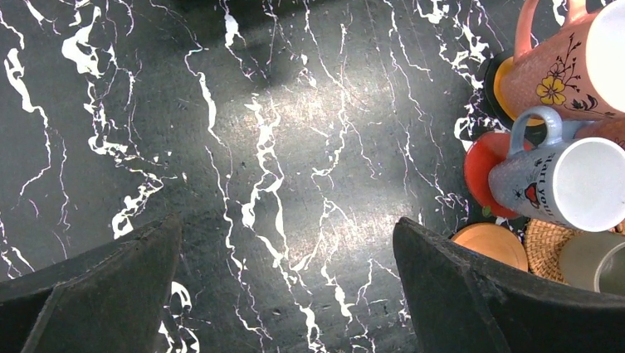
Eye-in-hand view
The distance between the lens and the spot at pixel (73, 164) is 28.3 cm.
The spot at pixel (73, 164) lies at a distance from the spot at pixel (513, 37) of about 41.9 cm.
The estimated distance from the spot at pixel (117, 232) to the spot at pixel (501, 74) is 37.8 cm.
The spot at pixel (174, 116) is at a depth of 29.9 cm.
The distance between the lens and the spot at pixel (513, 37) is 35.9 cm.
